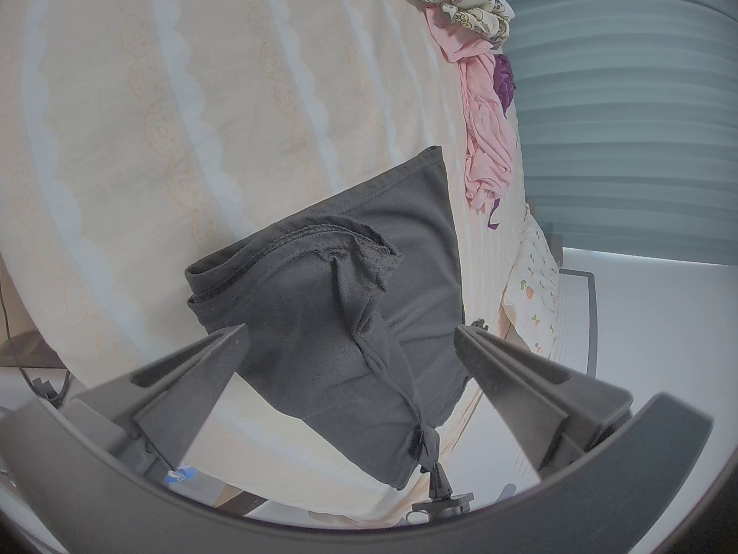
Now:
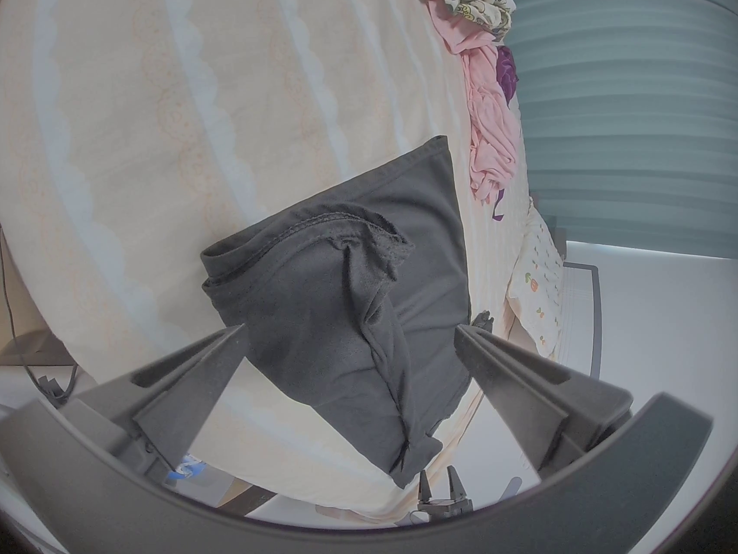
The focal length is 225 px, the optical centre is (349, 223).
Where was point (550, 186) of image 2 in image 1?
[547, 193]
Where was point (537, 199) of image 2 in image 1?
[533, 206]
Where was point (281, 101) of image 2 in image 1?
[269, 114]
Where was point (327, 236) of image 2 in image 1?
[313, 248]
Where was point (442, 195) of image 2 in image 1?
[435, 206]
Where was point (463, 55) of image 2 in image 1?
[460, 63]
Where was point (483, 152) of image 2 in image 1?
[478, 161]
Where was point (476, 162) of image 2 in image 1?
[471, 172]
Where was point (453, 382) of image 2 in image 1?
[446, 391]
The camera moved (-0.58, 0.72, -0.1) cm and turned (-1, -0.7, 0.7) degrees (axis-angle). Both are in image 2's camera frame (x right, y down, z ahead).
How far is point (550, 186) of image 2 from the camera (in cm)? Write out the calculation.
Match in image 1: (547, 193)
Lens distortion: too large to triangulate
Estimated depth ~ 118.8 cm
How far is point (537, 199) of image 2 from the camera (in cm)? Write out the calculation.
Match in image 1: (533, 206)
Lens distortion: too large to triangulate
Estimated depth ~ 128.7 cm
